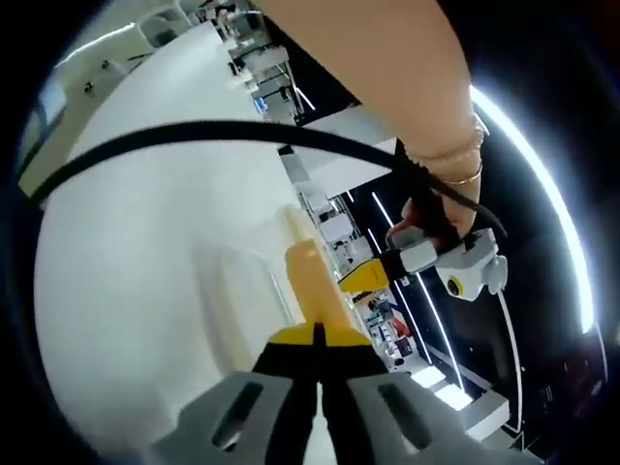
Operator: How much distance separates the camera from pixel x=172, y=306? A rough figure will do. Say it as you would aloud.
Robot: ninety-four millimetres
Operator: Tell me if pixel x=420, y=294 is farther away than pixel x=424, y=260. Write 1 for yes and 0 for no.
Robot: 1
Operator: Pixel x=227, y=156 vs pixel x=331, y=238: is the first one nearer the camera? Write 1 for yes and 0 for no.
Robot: 1
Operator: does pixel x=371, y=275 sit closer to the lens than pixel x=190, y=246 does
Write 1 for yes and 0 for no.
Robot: 0
